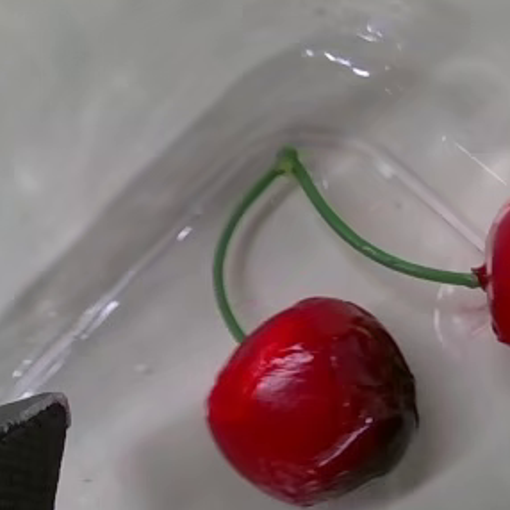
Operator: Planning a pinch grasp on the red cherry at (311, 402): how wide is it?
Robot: about 3.1 centimeters
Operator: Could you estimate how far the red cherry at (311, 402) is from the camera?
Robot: about 9.9 centimeters
